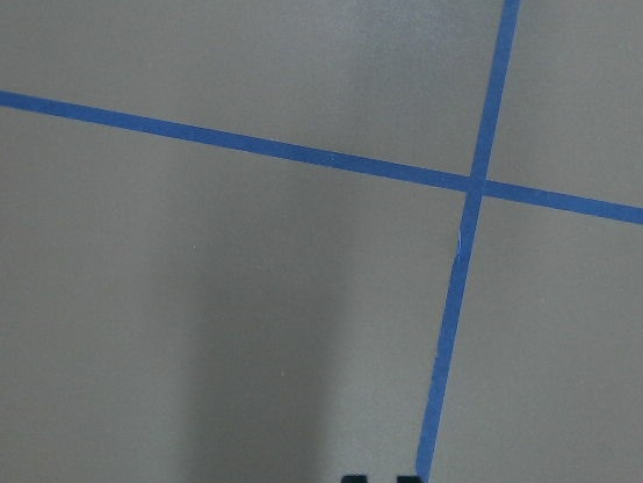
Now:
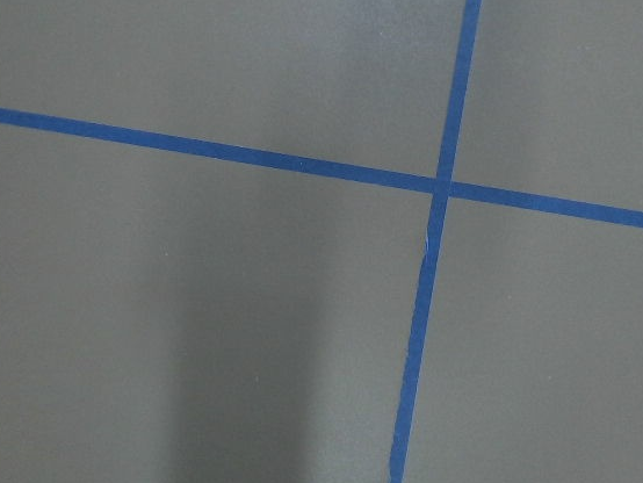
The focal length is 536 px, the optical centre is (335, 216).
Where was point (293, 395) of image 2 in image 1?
[319, 392]
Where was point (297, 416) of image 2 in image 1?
[323, 413]
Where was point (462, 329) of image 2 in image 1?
[493, 330]
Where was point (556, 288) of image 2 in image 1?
[590, 291]
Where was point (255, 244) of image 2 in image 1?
[285, 239]
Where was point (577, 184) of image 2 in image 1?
[614, 185]
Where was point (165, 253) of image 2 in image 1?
[194, 246]
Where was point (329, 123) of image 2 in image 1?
[362, 118]
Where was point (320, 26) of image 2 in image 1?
[356, 19]
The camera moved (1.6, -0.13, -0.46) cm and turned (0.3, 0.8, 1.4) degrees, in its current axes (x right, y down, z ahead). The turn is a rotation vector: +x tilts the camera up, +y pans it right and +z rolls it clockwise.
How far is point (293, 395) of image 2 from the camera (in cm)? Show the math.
Match in image 1: (319, 392)
Lens distortion: small
Without the rotation = (319, 392) rotated by (-0.3, -0.8, -1.4) degrees = (316, 396)
Parallax in x = 316 - 293 = 23 px
Pixels from centre = 316 - 335 = -19 px
Depth = (focal length × move right - pixels from centre × move ahead) / parallax = (536 × 1.6 - (-19) × (-0.46)) / 23 = (857.6 - 8.74) / 23 = 848.86 / 23 = 36.9 cm
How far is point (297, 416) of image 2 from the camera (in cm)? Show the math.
Match in image 1: (323, 413)
Lens distortion: small
Without the rotation = (323, 413) rotated by (-0.3, -0.8, -1.4) degrees = (320, 417)
Parallax in x = 320 - 297 = 23 px
Pixels from centre = 320 - 335 = -15 px
Depth = (focal length × move right - pixels from centre × move ahead) / parallax = (536 × 1.6 - (-15) × (-0.46)) / 23 = (857.6 - 6.9) / 23 = 850.7 / 23 = 37.0 cm
